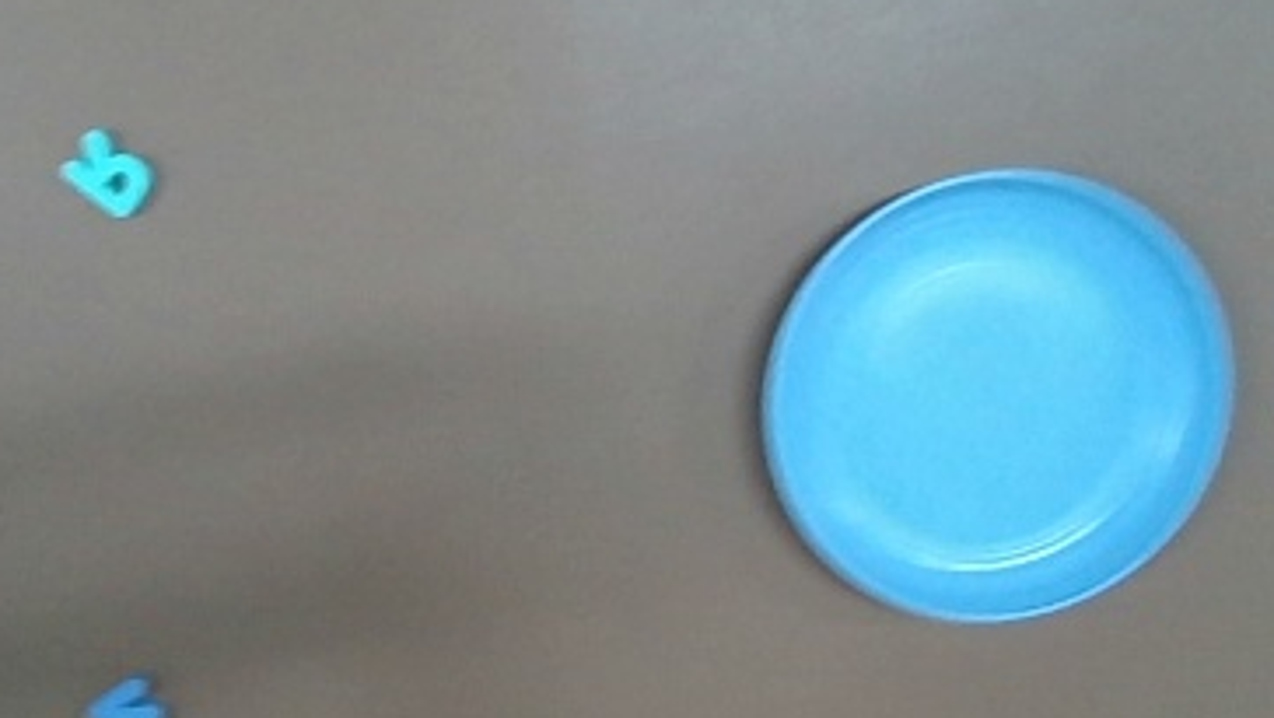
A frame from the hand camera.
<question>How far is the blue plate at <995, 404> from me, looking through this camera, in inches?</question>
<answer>23.6</answer>
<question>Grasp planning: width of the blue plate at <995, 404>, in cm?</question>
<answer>20.1</answer>
